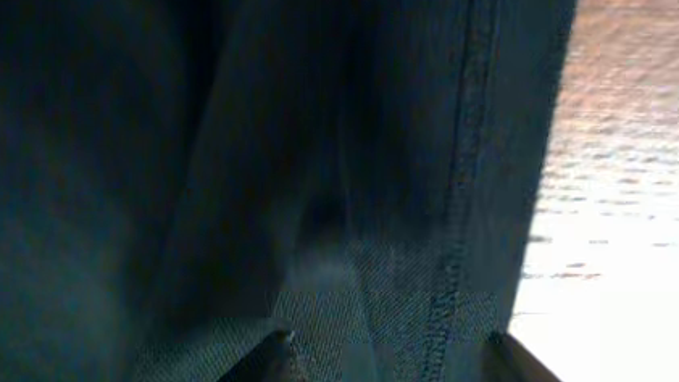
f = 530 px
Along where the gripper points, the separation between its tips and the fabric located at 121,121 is 3.7 centimetres.
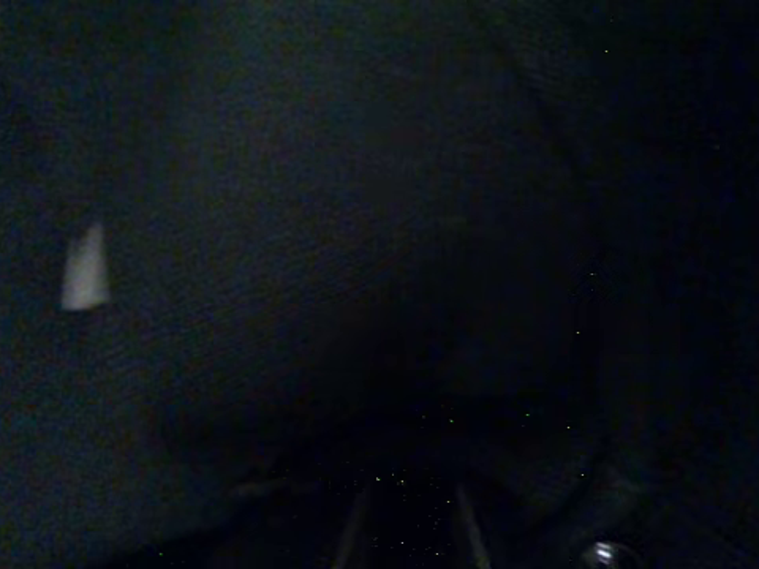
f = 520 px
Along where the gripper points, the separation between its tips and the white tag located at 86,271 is 3.2 centimetres.
